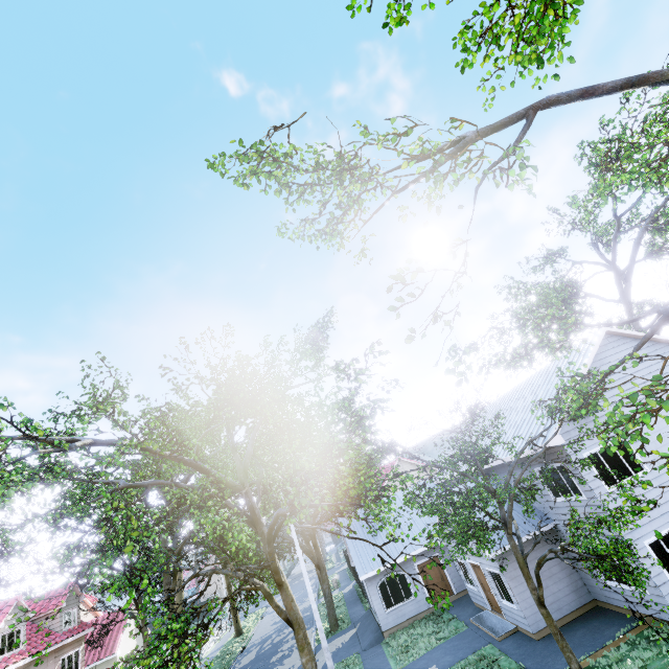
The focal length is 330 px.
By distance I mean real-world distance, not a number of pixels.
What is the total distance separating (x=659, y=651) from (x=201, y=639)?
528 inches

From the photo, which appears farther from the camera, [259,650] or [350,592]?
[350,592]

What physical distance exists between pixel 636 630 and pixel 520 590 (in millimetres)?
3526

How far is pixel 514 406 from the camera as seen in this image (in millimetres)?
19078

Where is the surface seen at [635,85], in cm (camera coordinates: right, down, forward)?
(495, -411, 551)

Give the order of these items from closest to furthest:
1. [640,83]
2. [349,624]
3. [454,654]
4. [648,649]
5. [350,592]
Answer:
[640,83] → [648,649] → [454,654] → [349,624] → [350,592]

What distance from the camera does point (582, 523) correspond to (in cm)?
730

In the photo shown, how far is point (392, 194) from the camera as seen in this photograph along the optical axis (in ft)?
21.6

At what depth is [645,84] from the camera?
5473 millimetres

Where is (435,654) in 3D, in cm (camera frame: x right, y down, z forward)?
(454, 1443, 1507)

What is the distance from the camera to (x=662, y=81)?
5.38 meters

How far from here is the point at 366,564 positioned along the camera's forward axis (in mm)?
20562

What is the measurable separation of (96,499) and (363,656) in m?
16.8

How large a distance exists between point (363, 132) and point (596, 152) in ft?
80.8

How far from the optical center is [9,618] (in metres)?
19.0

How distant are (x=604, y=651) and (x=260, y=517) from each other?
12012 millimetres

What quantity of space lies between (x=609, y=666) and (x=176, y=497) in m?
14.3

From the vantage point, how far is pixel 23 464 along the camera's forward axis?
33.7 feet

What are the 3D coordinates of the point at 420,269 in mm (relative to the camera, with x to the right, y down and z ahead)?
(1266, -959, 4910)

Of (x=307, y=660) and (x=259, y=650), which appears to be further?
(x=259, y=650)

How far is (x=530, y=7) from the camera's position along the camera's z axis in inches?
258

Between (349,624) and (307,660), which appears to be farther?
(349,624)

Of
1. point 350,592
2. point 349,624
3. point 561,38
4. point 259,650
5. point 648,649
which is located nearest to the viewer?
point 561,38
